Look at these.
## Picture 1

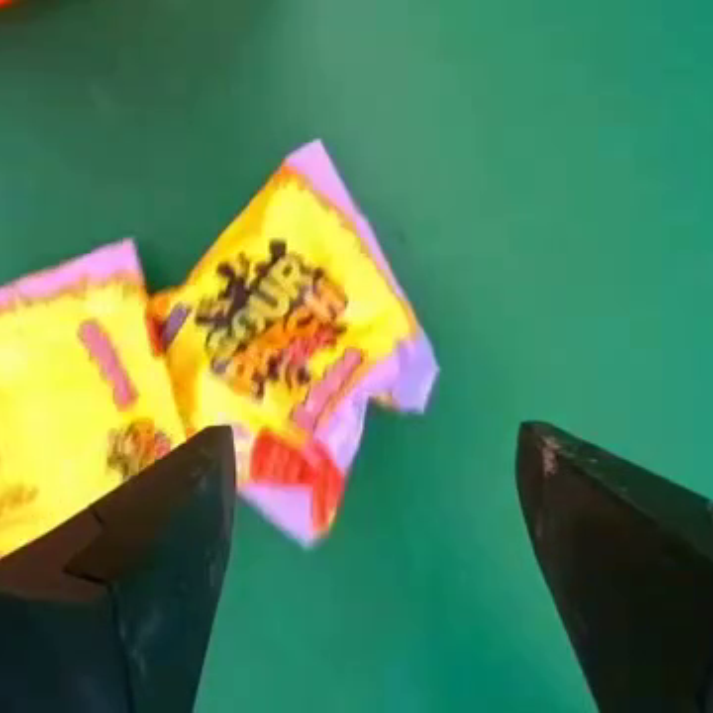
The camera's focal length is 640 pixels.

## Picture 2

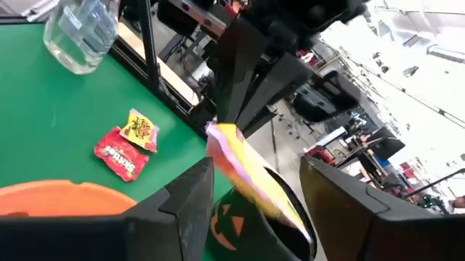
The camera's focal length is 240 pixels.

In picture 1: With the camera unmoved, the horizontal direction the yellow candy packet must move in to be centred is right.
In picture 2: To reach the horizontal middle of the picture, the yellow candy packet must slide right.
